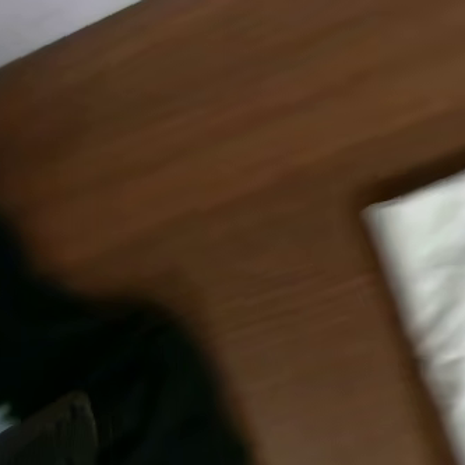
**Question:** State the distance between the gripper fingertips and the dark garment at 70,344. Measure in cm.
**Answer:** 26.2 centimetres.

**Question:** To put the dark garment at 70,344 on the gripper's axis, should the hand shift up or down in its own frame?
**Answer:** Down.

